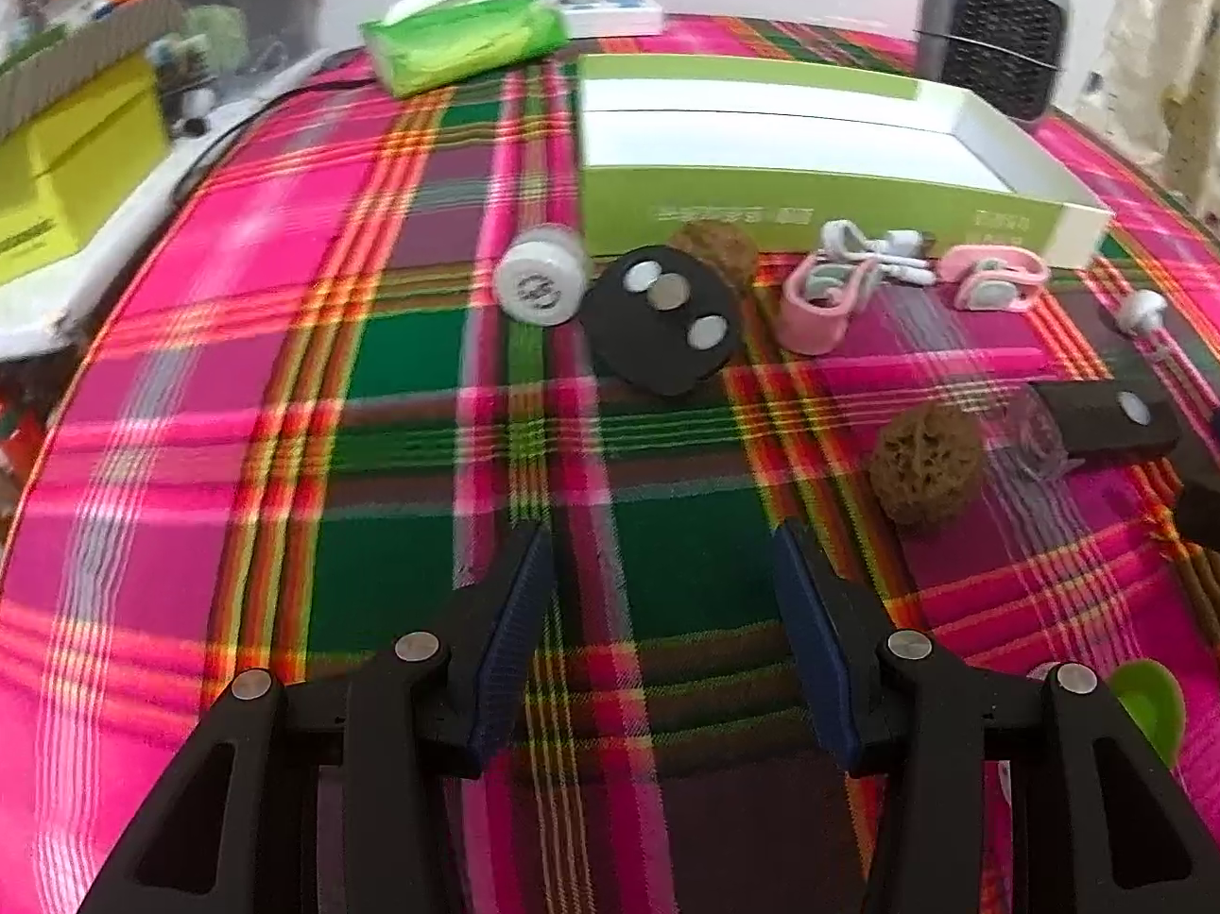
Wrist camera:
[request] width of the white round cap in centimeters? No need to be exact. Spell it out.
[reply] three centimetres
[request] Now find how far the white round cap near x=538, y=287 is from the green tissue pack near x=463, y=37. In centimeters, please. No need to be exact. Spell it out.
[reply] twenty-nine centimetres
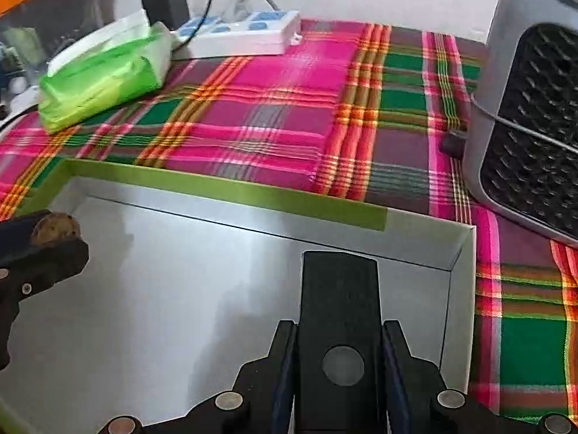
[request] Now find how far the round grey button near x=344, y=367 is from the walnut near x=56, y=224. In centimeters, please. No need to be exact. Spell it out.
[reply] fourteen centimetres
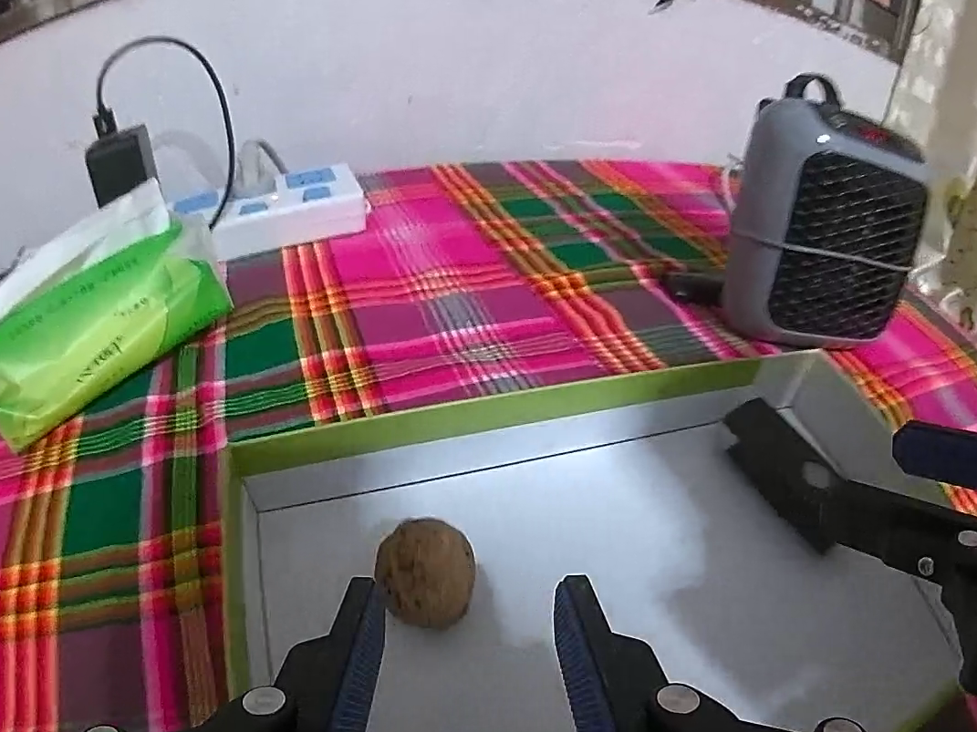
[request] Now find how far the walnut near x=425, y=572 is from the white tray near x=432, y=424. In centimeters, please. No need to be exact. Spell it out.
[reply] five centimetres
